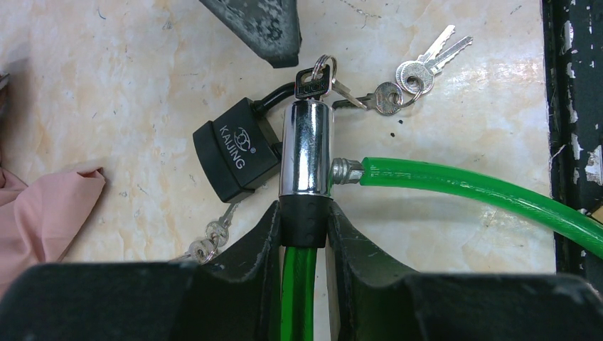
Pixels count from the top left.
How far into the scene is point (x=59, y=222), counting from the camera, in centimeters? 26.1 centimeters from the camera.
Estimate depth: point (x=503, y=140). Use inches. Roughly 6.3 inches.
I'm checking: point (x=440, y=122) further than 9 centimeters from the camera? yep
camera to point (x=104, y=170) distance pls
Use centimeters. About 28.6 centimeters from the camera.
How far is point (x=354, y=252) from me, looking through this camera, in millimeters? About 86 millimeters.
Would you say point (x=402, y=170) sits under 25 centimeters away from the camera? yep
